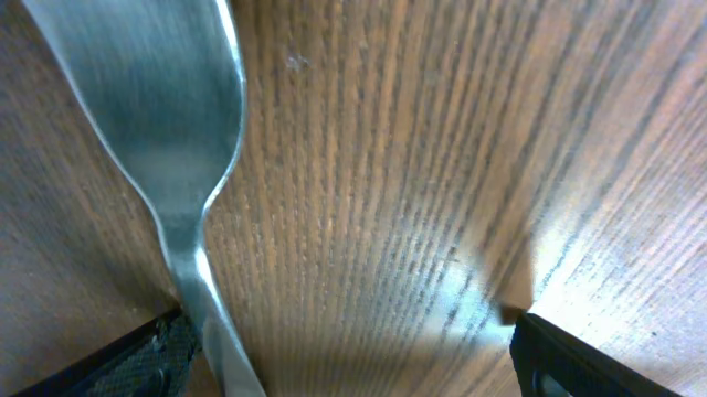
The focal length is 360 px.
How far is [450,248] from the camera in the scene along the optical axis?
0.080 meters

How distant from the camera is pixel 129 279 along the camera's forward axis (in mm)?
86

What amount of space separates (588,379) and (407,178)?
50 millimetres

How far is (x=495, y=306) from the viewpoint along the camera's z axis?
0.094 metres

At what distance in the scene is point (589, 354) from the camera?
6.8 cm

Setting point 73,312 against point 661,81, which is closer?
point 661,81

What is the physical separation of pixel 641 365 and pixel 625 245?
0.064 m

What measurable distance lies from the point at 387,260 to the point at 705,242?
71 millimetres

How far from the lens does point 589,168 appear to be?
67mm

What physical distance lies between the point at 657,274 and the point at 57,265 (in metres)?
0.143

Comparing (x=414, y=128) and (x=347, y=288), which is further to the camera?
(x=347, y=288)

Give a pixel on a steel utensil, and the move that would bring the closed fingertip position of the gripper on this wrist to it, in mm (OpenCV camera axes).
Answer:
(167, 122), offset (-30, -47, -35)

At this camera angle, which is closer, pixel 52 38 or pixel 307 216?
pixel 52 38

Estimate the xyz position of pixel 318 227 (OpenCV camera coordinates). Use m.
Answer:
(-0.007, 0.006, 0.076)

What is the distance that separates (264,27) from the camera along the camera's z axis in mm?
51

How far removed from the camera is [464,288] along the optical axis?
89 millimetres

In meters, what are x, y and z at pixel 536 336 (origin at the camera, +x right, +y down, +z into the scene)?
(0.043, 0.032, 0.082)

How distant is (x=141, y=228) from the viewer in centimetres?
7.5
